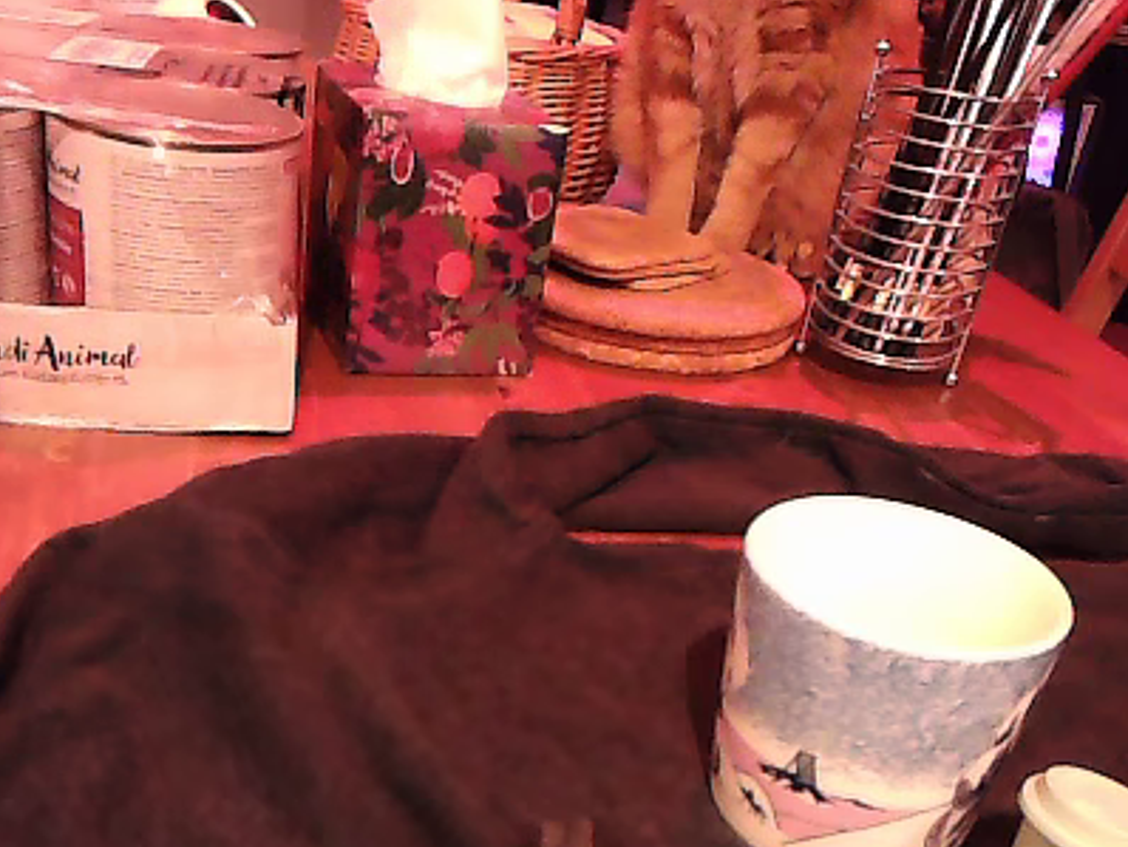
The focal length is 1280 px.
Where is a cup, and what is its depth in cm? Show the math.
Position in the image: (834, 757)
Opposite edges: (736, 624), (1000, 756)
Size in the image = √((1000 − 736)² + (756 − 624)²) = 295 px
Physical size ≈ 6.6 cm
Depth = focal length × physical size / size in the image = 1280 × 6.6 / 295 = 28.6 cm
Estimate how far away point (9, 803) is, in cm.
28.8
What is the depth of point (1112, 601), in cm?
43.1
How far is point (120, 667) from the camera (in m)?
0.329
